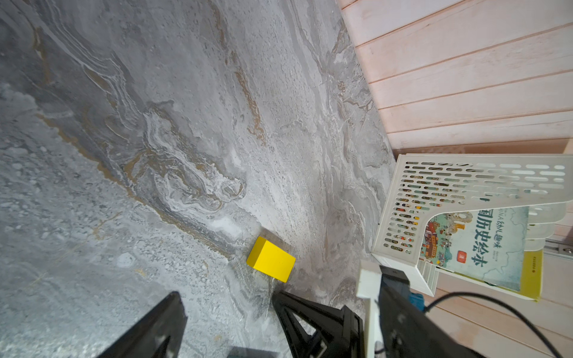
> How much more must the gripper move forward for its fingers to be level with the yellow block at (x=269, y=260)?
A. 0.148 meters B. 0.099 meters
B
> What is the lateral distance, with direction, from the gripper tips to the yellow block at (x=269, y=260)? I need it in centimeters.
left: 1.3 centimeters
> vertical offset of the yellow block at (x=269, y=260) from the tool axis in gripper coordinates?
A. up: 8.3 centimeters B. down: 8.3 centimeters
B
